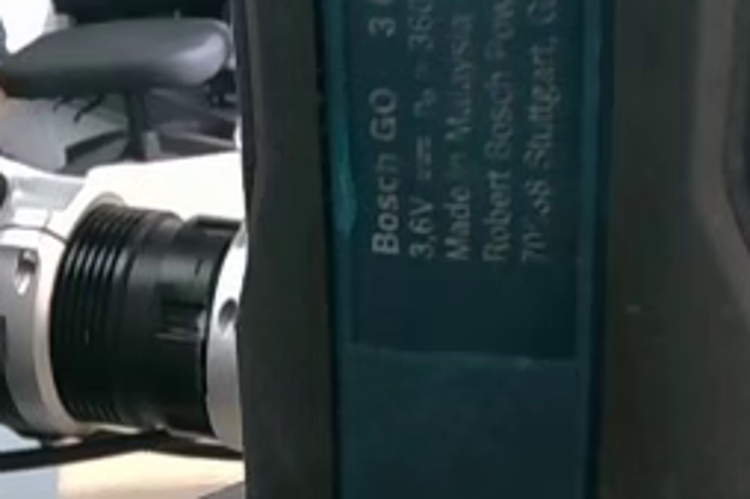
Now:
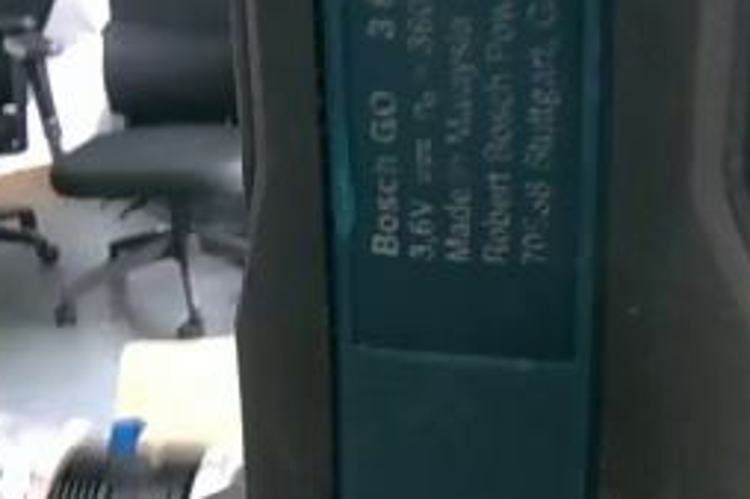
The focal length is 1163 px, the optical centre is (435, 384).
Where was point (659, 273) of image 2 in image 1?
on the gripper
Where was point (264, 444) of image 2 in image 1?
on the gripper
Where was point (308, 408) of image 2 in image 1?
on the gripper
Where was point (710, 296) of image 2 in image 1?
on the gripper
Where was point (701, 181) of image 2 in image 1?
on the gripper
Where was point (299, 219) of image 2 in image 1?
on the gripper
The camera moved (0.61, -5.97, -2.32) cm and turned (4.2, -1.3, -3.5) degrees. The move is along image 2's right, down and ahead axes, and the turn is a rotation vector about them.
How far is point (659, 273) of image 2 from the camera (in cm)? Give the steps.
In image 1: it moves with the camera, so can't triangulate
Depth by eye ≈ 6.2 cm
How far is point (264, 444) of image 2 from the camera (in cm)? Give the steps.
In image 1: it moves with the camera, so can't triangulate
Depth by eye ≈ 7.4 cm
